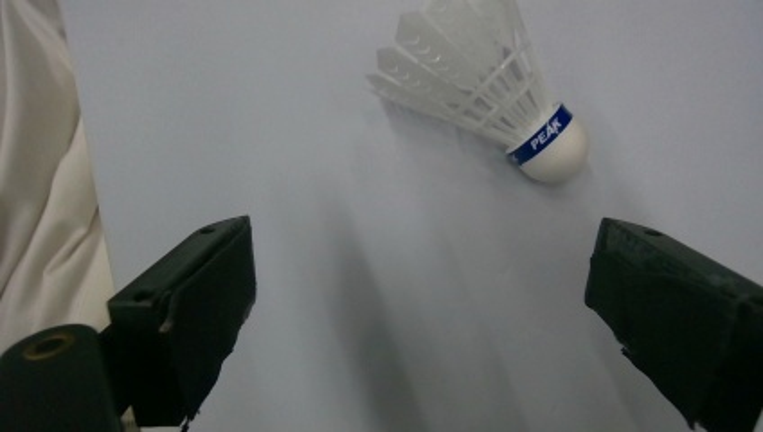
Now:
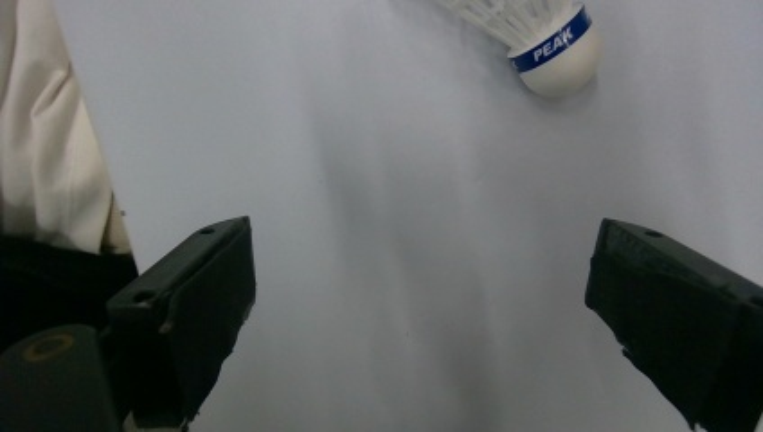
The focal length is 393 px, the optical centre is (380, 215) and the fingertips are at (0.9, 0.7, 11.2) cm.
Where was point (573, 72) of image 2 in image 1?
[568, 156]
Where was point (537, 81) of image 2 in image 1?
[536, 169]
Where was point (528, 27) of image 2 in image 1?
[521, 123]
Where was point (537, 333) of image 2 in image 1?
out of view
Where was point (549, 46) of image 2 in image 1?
[543, 134]
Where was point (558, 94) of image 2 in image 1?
[558, 179]
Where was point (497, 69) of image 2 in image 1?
[498, 168]
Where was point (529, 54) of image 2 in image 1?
[527, 145]
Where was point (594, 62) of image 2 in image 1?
[584, 147]
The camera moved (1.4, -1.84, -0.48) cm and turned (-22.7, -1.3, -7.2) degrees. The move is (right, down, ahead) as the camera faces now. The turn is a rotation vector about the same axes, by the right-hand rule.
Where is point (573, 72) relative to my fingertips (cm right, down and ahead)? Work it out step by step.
In image 1: (568, 156)
Lens distortion: small
Without the rotation = (568, 156) rotated by (22.7, 1.3, 7.2) degrees = (625, 6)
Parallax in y = 6 - 72 = -66 px
Pixels from centre = 6 - 215 = -209 px
Depth = (focal length · move down - pixels from centre · move ahead) / parallax = (393 · (-1.84) - (-209) · (-0.48)) / (-66) = (-723.12 - 100.32) / (-66) = -823.44 / (-66) = 12.5 cm
Right of the camera = (x - centre x) · depth / focal length = (573 - 380) · 12.5 / 393 = 6.1 cm
Down from the camera = (y - centre y) · depth / focal length = (72 - 215) · 12.5 / 393 = -4.5 cm
From the fingertips = (right, down, depth) - fingertips = (6.1, -4.5, 12.5) - (0.9, 0.7, 11.2) = (5.2, -5.2, 1.3) cm
Between the fingers? no
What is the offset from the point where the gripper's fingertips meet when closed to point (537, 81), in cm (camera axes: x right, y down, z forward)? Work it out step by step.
In image 1: (536, 169)
Lens distortion: small
Without the rotation = (536, 169) rotated by (22.7, 1.3, 7.2) degrees = (583, 18)
Parallax in y = 18 - 81 = -63 px
Pixels from centre = 18 - 215 = -197 px
Depth = (focal length · move down - pixels from centre · move ahead) / parallax = (393 · (-1.84) - (-197) · (-0.48)) / (-63) = (-723.12 - 94.56) / (-63) = -817.68 / (-63) = 13.0 cm
Right of the camera = (x - centre x) · depth / focal length = (537 - 380) · 13.0 / 393 = 5.2 cm
Down from the camera = (y - centre y) · depth / focal length = (81 - 215) · 13.0 / 393 = -4.4 cm
From the fingertips = (right, down, depth) - fingertips = (5.2, -4.4, 13.0) - (0.9, 0.7, 11.2) = (4.3, -5.1, 1.8) cm
Between the fingers? no
